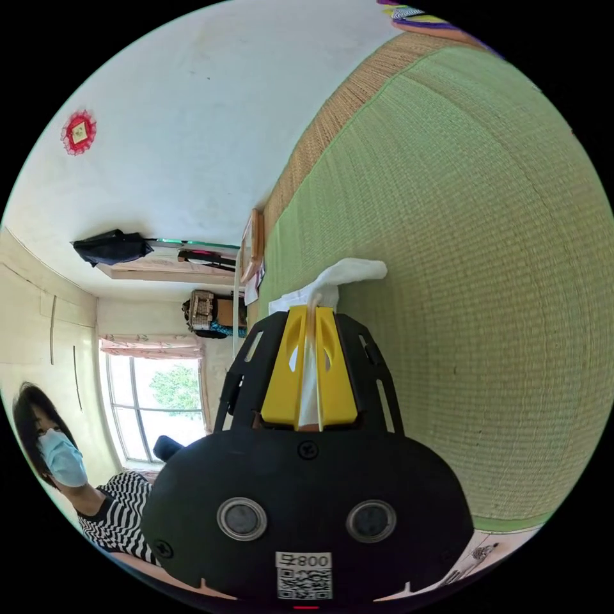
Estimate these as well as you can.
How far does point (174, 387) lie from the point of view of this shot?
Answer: Its depth is about 2.552 meters.
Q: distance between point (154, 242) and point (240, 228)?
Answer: roughly 0.763 meters
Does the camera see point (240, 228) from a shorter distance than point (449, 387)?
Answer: nope
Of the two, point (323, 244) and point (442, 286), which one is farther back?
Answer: The more distant is point (323, 244).
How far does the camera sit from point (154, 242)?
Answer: Its depth is about 1.069 meters.
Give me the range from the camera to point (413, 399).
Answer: Close to 0.201 meters.
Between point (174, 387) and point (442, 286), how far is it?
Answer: It's about 3.798 meters.
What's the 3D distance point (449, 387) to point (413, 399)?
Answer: Best guess: 0.055 meters.
